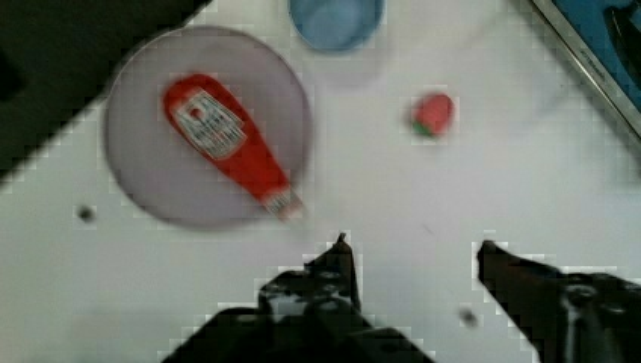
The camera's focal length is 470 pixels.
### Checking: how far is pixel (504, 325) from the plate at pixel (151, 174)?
18.1 inches

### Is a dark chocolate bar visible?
No

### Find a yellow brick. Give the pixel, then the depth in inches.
Yellow brick not visible

